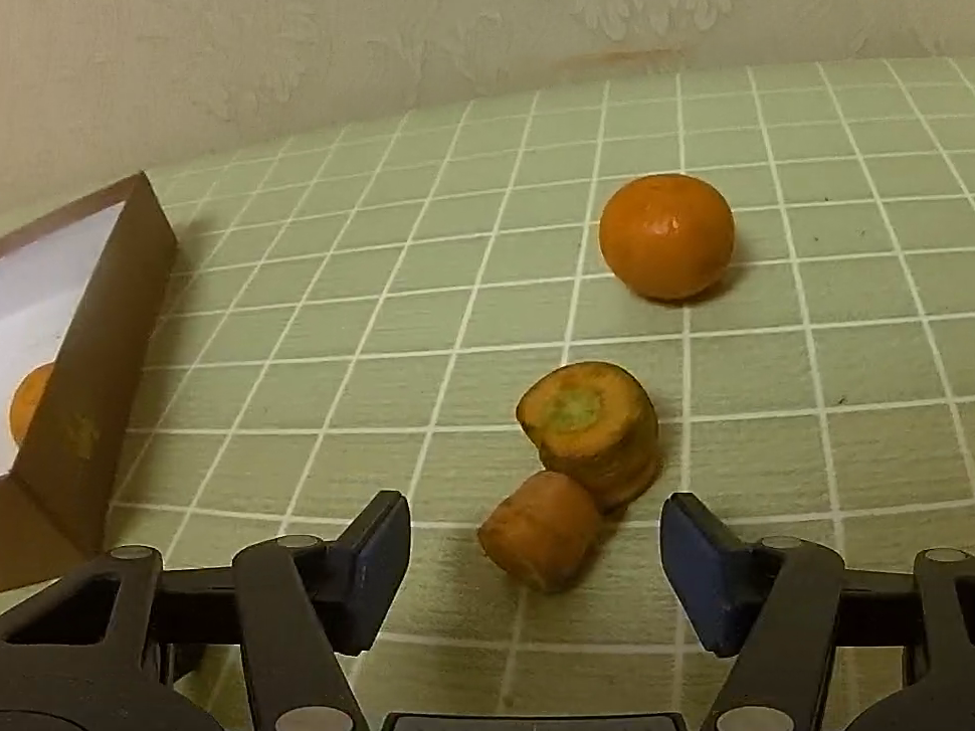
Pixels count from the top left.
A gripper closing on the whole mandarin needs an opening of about 43 millimeters.
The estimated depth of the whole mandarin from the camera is 224 millimeters.
